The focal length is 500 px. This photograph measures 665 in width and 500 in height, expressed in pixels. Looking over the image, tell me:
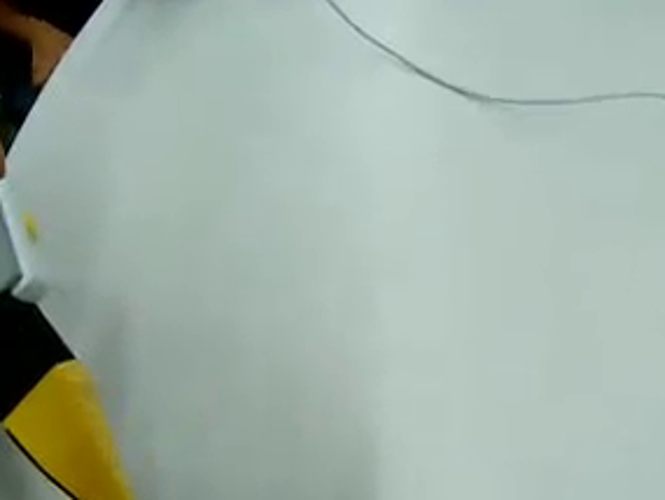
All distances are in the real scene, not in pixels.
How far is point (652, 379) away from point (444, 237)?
121 millimetres

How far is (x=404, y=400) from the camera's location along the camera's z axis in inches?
7.30

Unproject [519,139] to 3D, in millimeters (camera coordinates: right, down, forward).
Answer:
(103, -68, 264)

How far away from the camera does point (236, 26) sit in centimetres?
32.1

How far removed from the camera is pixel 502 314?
20.6cm

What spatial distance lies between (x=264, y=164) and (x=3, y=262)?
16.1cm

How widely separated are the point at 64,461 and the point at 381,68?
0.880 feet

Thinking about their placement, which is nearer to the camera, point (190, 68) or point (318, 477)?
point (318, 477)

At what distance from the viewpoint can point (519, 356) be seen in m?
0.195

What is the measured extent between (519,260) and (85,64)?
12.42 inches

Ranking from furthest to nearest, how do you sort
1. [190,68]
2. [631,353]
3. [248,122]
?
1. [190,68]
2. [248,122]
3. [631,353]

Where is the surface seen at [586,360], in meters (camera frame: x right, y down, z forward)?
(0.113, 0.045, 0.195)

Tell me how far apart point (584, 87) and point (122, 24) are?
0.339 metres

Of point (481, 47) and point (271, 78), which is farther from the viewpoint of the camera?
point (481, 47)

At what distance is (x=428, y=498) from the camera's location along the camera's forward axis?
16.5cm

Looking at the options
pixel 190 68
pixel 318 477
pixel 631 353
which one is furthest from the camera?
pixel 190 68

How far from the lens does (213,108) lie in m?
0.273

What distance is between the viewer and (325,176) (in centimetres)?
24.4

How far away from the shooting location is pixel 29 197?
24.5 cm

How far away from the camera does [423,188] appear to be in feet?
0.792

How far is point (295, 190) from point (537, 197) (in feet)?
0.404

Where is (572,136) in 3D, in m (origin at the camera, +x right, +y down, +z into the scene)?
(0.140, -0.076, 0.270)

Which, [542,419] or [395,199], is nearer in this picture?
[542,419]
